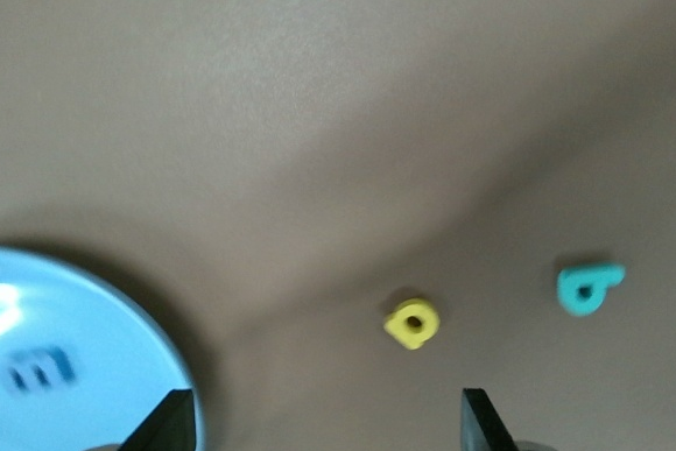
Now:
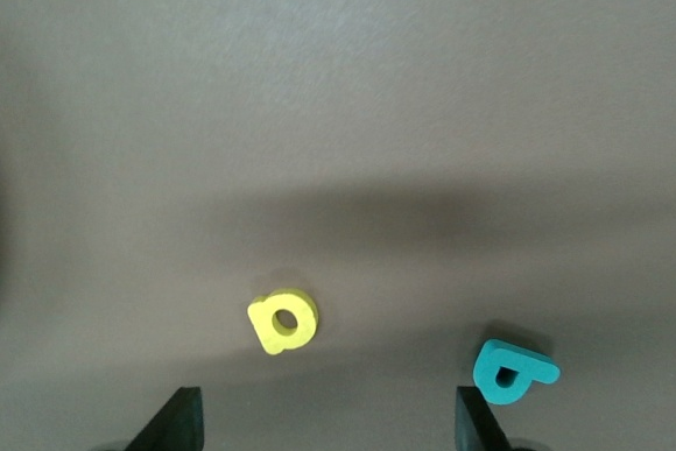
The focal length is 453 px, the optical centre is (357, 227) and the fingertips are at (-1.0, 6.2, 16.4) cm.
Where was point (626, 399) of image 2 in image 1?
out of view
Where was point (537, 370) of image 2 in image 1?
[607, 276]
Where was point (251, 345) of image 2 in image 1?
[398, 349]
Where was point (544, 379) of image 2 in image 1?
[615, 280]
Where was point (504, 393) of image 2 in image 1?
[588, 304]
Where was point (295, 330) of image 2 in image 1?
[424, 326]
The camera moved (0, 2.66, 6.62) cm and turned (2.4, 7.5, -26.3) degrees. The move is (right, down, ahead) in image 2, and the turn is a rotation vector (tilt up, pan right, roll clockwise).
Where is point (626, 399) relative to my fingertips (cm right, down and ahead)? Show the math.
Match in image 1: out of view, so can't triangulate
Depth by eye ≈ 19.7 cm
Right of the camera = (x - centre x) · depth / focal length = (626 - 357) · 19.7 / 453 = 11.7 cm
Down from the camera = (y - centre y) · depth / focal length = (399 - 227) · 19.7 / 453 = 7.5 cm
Offset = (right, down, depth) - fingertips = (11.7, 7.5, 19.7) - (-1.0, 6.2, 16.4) = (12.7, 1.3, 3.3) cm
Between the fingers? no
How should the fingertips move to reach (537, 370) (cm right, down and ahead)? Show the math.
Match in image 1: (607, 276)
Lens distortion: small
Without the rotation = (607, 276) rotated by (-2.4, -7.5, 26.3) degrees = (490, 380)
Parallax in x = 490 - 537 = -47 px
Pixels from centre = 490 - 357 = 133 px
Depth = (focal length · move right - pixels from centre · move ahead) / parallax = (453 · 0 - 133 · 6.62) / (-47) = (0 - 880.46) / (-47) = -880.46 / (-47) = 18.7 cm
Right of the camera = (x - centre x) · depth / focal length = (537 - 357) · 18.7 / 453 = 7.4 cm
Down from the camera = (y - centre y) · depth / focal length = (370 - 227) · 18.7 / 453 = 5.9 cm
Offset = (right, down, depth) - fingertips = (7.4, 5.9, 18.7) - (-1.0, 6.2, 16.4) = (8.4, -0.3, 2.3) cm
Between the fingers? no
